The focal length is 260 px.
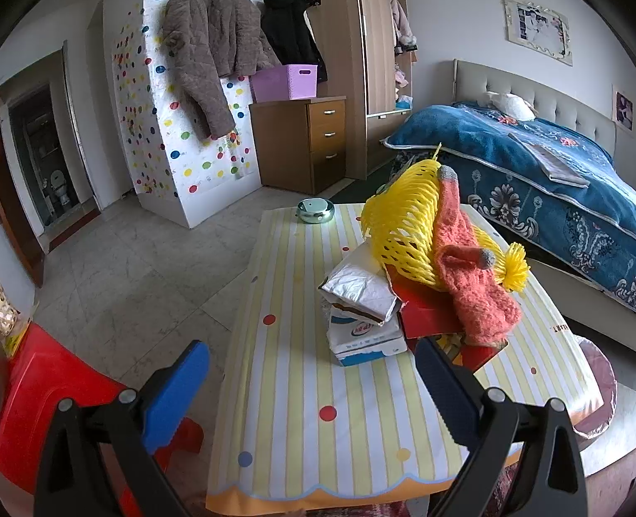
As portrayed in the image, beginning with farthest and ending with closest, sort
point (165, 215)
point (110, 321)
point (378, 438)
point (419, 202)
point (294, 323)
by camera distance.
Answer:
point (165, 215)
point (110, 321)
point (294, 323)
point (419, 202)
point (378, 438)

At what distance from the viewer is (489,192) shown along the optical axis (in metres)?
0.543

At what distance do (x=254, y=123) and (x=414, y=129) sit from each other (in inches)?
48.14

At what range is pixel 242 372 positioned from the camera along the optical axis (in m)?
0.233

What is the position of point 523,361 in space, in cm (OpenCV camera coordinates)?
(23.7, 11.3, 20.5)

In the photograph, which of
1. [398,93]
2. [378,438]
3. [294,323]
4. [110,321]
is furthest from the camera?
[398,93]

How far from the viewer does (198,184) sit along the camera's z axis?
1292 millimetres

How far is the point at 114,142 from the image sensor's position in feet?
5.939

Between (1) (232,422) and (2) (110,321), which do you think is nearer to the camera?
(1) (232,422)

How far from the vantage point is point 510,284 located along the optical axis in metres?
0.234

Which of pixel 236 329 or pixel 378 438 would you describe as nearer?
pixel 378 438

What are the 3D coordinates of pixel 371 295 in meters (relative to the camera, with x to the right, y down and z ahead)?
(0.044, 0.031, 0.208)

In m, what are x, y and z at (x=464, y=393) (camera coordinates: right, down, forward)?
(0.048, 0.043, 0.065)

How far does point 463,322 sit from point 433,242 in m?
0.084

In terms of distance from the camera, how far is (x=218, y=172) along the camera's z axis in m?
1.373

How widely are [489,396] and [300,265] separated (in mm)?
315

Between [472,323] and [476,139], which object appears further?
[476,139]

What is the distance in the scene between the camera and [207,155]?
4.143 feet

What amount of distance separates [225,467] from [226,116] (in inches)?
53.28

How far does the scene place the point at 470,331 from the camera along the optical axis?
17.7 cm

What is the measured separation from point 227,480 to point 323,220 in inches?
15.88

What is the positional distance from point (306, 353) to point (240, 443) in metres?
0.112

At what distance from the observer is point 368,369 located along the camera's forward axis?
0.228 meters
